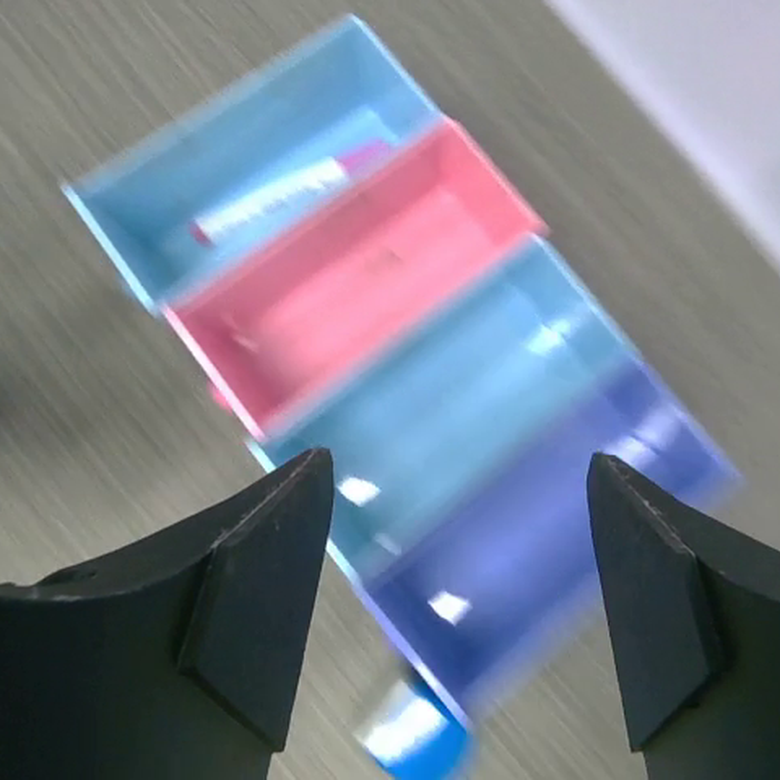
**Is the closest approach of the TCP's axis to the end light blue box at 338,96 within 1.8 inches?**
No

**Should the end effector go left or right so it's aligned with the pink box at 312,307?**
To bring the tool in line with the pink box at 312,307, nudge it left.

**What is the remaining forward travel for the fingers to reach the pink box at 312,307 (inches)?**
The pink box at 312,307 lies ahead of the gripper tips, along the gripper axis, by 7.3 inches.

**By how much should the gripper move forward to bring its tips level with the end light blue box at 338,96 (inches)?**
Counting only the direction the gripper points, the end light blue box at 338,96 is ahead of the jaw tips by 11.0 inches.

